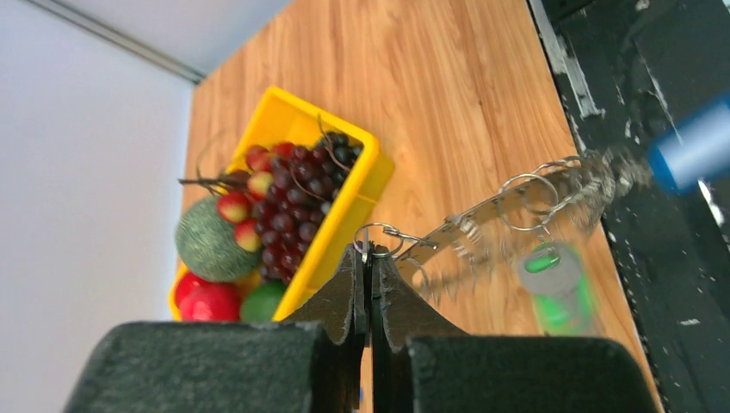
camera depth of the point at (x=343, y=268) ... 5 inches
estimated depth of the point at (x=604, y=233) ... 11 inches
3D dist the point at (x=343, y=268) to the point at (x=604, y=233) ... 10 inches
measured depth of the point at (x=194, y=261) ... 18 inches
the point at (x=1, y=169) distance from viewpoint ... 23 inches
